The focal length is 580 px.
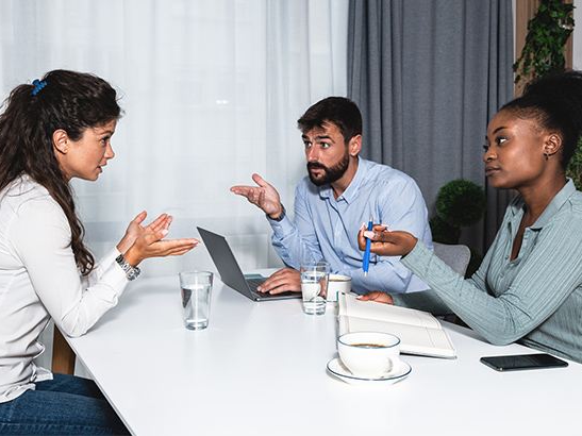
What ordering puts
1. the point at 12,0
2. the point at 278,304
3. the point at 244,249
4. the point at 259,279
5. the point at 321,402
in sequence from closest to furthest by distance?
the point at 321,402 < the point at 278,304 < the point at 259,279 < the point at 12,0 < the point at 244,249

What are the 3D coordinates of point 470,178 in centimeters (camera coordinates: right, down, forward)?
(103, -23, 330)

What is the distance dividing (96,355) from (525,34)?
3133mm

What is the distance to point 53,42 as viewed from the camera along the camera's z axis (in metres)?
2.49

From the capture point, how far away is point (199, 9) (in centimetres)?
273

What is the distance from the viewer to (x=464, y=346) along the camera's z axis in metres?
1.21

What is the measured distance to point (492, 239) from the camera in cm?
333

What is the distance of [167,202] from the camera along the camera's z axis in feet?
8.96

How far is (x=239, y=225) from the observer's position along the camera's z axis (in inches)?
113

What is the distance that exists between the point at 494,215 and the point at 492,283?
75.9 inches

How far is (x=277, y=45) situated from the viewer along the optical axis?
287cm

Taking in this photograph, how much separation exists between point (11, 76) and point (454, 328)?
81.6 inches

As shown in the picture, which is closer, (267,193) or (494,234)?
(267,193)

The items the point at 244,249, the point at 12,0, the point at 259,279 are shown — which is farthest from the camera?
the point at 244,249

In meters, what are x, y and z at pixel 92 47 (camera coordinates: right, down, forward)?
(-0.87, -0.75, 2.55)

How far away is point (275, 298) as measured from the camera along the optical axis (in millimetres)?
1655

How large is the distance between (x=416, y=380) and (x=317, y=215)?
4.52 feet

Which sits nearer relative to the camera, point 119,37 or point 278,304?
point 278,304

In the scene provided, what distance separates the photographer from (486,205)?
125 inches

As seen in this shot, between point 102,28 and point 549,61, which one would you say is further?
point 549,61

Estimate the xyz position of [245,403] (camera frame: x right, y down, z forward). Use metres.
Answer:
(-0.07, 0.30, 0.93)

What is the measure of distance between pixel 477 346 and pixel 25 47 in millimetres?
2177

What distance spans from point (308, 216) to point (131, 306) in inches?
38.2
